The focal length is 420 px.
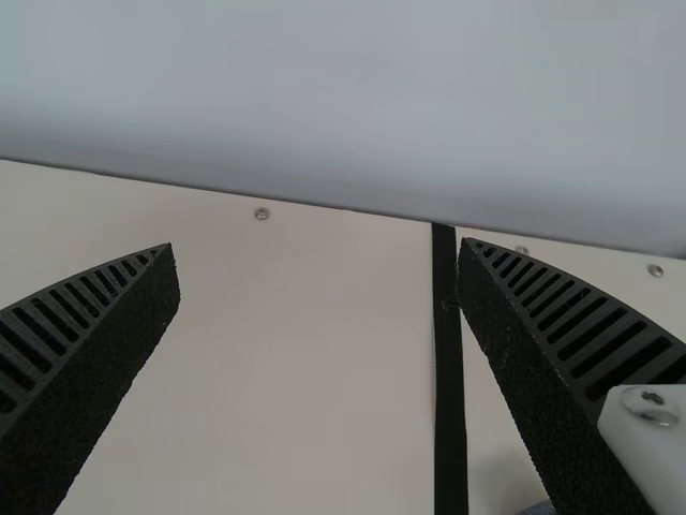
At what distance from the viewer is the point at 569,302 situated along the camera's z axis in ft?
0.282

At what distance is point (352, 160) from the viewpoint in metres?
0.415

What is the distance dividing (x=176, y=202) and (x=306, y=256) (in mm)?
136

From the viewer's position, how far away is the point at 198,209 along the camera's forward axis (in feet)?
1.298

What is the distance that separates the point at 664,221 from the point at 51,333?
53.1cm

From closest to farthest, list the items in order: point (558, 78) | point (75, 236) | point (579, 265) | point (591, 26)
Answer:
1. point (591, 26)
2. point (558, 78)
3. point (75, 236)
4. point (579, 265)

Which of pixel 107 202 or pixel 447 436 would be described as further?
pixel 107 202

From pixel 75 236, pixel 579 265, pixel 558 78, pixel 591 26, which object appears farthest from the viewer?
pixel 579 265

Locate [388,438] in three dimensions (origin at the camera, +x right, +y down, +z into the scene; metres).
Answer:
(0.033, 0.133, 0.309)

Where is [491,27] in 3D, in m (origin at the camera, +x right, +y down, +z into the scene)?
(0.104, -0.161, 0.293)

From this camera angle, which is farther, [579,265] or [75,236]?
[579,265]

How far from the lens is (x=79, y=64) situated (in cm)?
36.0

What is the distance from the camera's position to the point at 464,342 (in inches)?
13.91

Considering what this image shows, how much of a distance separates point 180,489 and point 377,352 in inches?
6.67

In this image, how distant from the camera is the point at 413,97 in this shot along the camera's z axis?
349 mm

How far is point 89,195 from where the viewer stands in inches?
15.37

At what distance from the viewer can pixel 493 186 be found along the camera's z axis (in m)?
0.421

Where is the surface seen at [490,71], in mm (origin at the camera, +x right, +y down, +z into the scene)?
(113, -143, 323)

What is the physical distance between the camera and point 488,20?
0.290 m

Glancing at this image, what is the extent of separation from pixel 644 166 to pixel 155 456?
18.56 inches

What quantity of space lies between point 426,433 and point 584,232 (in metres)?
0.303

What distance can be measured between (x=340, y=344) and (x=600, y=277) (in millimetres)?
266

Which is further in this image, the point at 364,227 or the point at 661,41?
the point at 364,227
